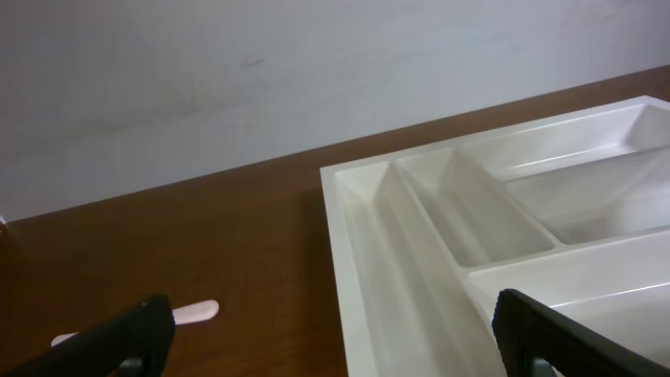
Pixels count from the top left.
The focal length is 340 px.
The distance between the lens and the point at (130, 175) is 24.1 inches.
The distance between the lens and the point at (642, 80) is 23.7 inches.
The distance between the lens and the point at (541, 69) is 24.4 inches.
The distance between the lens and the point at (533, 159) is 17.3 inches.
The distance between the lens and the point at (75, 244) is 19.7 inches.
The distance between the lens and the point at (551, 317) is 2.9 inches.
